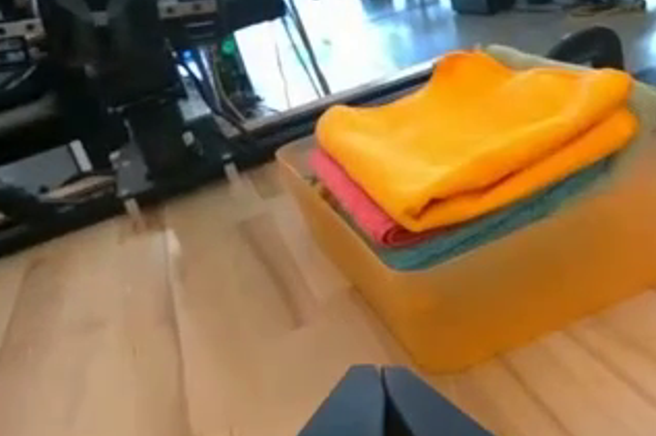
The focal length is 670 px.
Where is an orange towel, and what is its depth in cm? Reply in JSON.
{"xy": [464, 147], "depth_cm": 38.1}
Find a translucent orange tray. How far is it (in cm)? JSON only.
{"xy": [464, 310], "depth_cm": 32.4}
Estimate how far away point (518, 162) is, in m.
0.346
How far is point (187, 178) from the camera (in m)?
0.681
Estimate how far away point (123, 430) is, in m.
0.373
